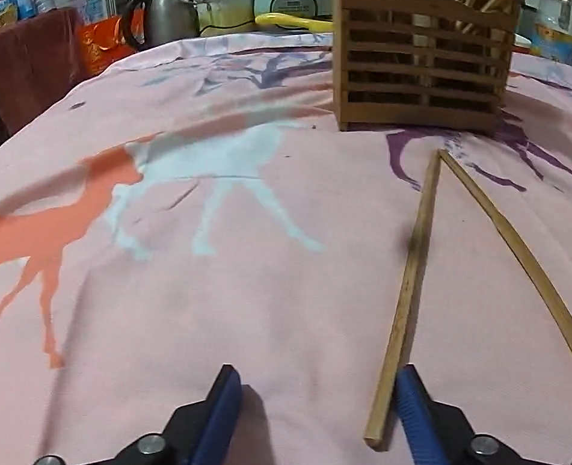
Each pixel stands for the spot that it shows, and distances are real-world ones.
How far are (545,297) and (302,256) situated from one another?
0.119m

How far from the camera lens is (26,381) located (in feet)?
0.392

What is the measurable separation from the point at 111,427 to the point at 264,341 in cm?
6.6

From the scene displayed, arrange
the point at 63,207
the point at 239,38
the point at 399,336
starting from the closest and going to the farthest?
1. the point at 399,336
2. the point at 63,207
3. the point at 239,38

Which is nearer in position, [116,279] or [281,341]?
[281,341]

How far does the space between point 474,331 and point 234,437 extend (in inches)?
3.98

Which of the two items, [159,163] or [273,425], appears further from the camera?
[159,163]

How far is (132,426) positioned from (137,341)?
0.122ft

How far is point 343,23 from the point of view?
0.788 feet

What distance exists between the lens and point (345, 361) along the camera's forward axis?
12.6 centimetres

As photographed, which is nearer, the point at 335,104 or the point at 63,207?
the point at 63,207

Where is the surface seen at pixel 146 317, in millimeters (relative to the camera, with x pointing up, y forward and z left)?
(-34, 146, 60)

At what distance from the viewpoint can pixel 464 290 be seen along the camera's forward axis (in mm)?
149

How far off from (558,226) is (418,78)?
15.6cm

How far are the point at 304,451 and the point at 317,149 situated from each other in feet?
0.665

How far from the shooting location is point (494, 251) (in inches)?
6.63

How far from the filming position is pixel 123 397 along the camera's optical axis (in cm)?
11.6

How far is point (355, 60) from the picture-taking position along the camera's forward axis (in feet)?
0.845

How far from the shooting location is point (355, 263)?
16.7 centimetres

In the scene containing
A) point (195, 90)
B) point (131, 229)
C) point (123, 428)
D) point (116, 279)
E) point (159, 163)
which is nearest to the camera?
point (123, 428)

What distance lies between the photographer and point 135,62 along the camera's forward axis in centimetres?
59.0

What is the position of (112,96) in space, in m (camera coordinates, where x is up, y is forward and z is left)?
(0.186, 0.432, 0.232)

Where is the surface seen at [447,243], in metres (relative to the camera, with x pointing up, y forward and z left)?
(-0.004, 0.174, -0.081)
